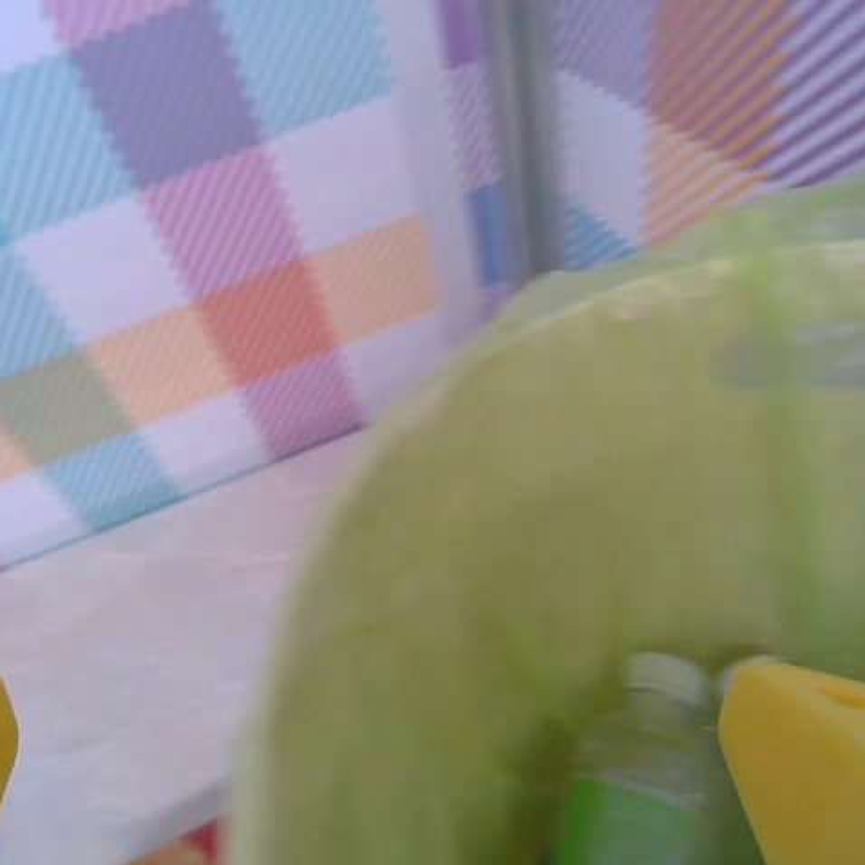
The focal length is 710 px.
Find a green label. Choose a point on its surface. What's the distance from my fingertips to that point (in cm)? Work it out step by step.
Where the fingertips would meet: pixel (364, 705), depth ≈ 9.3 cm
Green label: pixel (617, 827), depth ≈ 25.9 cm
Ahead = object depth - fingertip depth = 25.9 - 9.3 = 16.6 cm
Right of the fingertips ≈ 9.6 cm
Down from the fingertips ≈ 10.9 cm
Total distance = √(ahead² + right² + down²) = √(16.6² + 9.6² + 10.9²) = 22.1 cm
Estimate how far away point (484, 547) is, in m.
0.234
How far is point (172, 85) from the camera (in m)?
0.419
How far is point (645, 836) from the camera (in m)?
0.255
